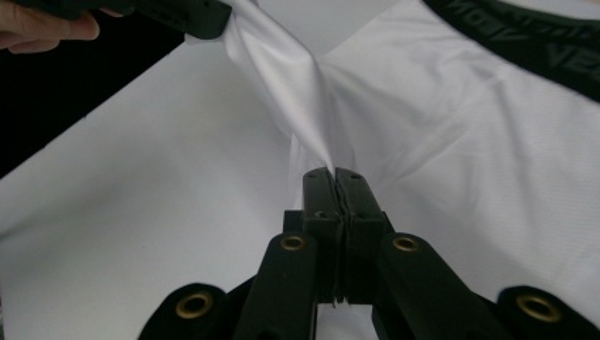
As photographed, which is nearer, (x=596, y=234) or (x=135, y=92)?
(x=596, y=234)

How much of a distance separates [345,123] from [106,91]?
13.16 inches

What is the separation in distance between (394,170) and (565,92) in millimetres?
120

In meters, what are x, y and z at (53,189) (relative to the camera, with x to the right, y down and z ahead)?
(-0.255, 0.020, 0.316)

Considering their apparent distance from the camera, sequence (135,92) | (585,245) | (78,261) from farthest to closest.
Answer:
1. (135,92)
2. (78,261)
3. (585,245)

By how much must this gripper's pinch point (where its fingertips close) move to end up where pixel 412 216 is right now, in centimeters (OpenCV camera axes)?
(6.1, 2.2, 7.8)

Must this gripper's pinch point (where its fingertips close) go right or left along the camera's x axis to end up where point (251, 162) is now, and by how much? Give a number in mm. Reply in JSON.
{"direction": "left", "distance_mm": 49}

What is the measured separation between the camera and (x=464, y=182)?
0.628 ft

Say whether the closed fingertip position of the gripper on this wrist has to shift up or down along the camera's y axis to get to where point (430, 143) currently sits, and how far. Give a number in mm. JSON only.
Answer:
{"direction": "up", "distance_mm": 24}

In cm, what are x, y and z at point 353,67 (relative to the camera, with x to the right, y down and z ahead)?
(4.7, -9.1, 27.2)

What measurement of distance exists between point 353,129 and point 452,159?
74 millimetres

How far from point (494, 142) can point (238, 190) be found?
183mm

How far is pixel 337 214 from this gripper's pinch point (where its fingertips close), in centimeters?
3.4

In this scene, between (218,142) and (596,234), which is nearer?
(596,234)

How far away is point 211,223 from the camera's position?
236 millimetres

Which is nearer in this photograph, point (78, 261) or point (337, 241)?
point (337, 241)

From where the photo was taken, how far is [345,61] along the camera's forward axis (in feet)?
0.913

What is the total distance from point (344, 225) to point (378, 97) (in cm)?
19.1

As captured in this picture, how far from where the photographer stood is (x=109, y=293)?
0.232 meters

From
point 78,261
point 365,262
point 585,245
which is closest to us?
point 365,262

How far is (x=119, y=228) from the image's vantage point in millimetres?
262

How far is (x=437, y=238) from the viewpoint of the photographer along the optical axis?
179mm

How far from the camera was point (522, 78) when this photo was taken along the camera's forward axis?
0.699 ft

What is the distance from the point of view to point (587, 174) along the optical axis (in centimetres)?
17.2

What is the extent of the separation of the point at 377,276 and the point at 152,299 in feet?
0.668

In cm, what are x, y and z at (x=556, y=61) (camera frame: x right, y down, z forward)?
(17.5, -7.3, 20.7)

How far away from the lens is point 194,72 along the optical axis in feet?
1.130
